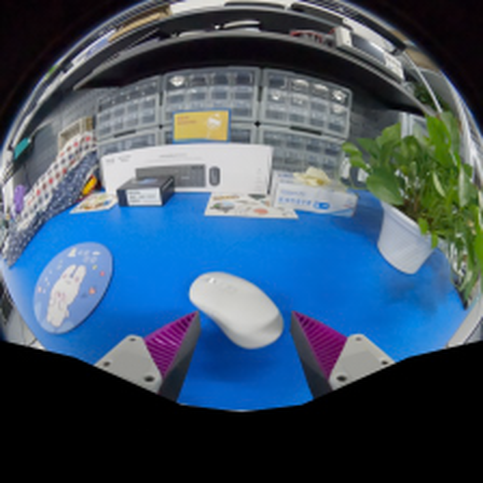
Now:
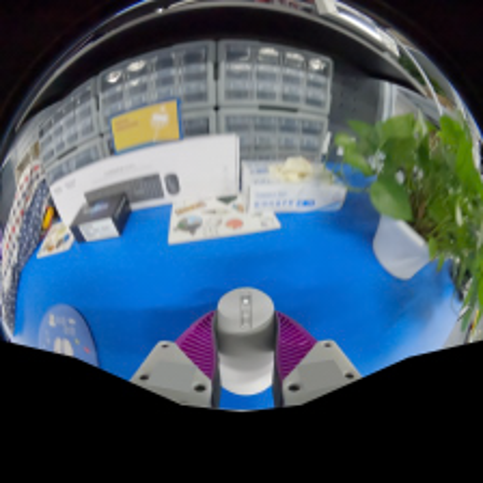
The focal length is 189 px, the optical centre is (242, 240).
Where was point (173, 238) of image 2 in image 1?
[209, 212]
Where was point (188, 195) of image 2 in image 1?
[225, 188]
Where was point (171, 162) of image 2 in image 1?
[217, 158]
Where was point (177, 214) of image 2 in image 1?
[214, 199]
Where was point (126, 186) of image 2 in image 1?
[175, 170]
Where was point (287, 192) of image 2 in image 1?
[307, 193]
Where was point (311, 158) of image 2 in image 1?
[331, 175]
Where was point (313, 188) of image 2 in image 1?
[328, 193]
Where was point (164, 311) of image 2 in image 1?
[191, 254]
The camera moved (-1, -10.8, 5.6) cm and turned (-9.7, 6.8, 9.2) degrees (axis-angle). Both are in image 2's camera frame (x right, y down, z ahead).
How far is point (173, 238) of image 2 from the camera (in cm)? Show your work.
Same point in image 1: (209, 212)
Lens distortion: small
With the camera's turn undone = (209, 212) rotated by (9.7, -6.8, -9.2) degrees = (176, 185)
Parallax in y = 185 − 238 = -53 px
Pixels from centre = 185 − 240 = -55 px
Depth = (focal length × move down − pixels from centre × move ahead) / parallax = (189 × (-10.8) − (-55) × 5.6) / (-53) = (-2041.2 − (-308)) / (-53) = -1733.2 / (-53) = 32.7 cm
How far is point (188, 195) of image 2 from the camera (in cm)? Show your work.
Same point in image 1: (225, 188)
Lens distortion: small
With the camera's turn undone = (225, 188) rotated by (9.7, -6.8, -9.2) degrees = (189, 156)
Parallax in y = 156 − 195 = -39 px
Pixels from centre = 156 − 240 = -84 px
Depth = (focal length × move down − pixels from centre × move ahead) / parallax = (189 × (-10.8) − (-84) × 5.6) / (-39) = (-2041.2 − (-470.4)) / (-39) = -1570.8 / (-39) = 40.3 cm
